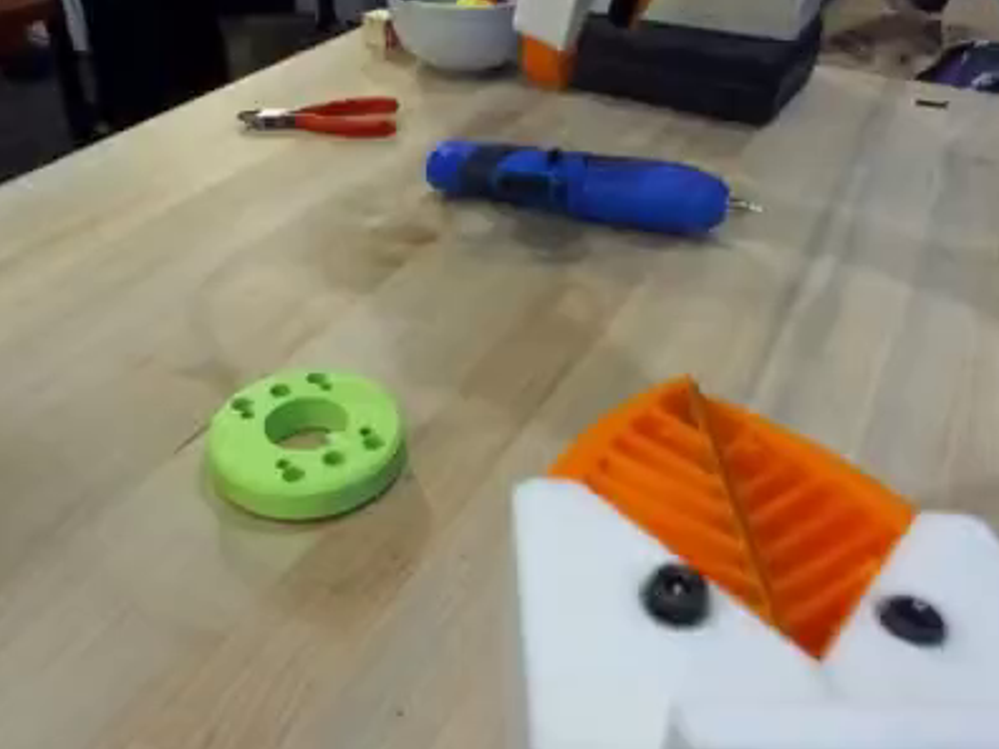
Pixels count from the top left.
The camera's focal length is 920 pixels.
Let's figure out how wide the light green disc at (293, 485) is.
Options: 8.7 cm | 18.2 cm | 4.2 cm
8.7 cm
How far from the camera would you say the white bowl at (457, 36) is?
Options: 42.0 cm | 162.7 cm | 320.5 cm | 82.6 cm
82.6 cm
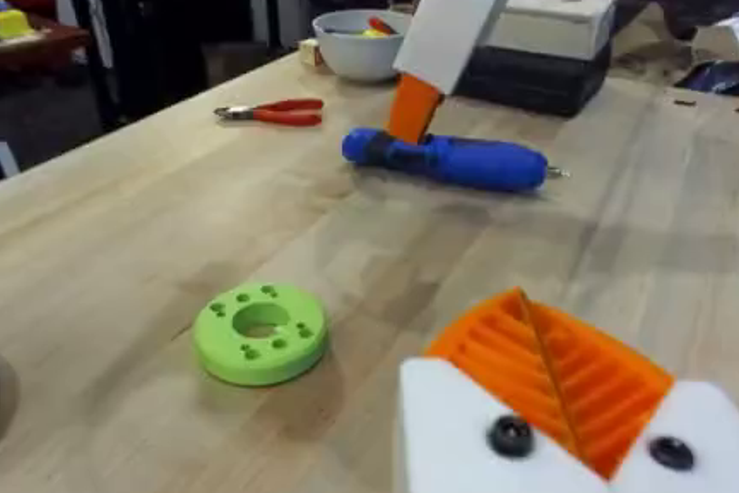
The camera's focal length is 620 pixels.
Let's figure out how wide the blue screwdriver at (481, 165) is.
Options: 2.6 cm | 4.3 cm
4.3 cm
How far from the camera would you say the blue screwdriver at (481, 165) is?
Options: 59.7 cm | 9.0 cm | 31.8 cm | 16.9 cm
59.7 cm
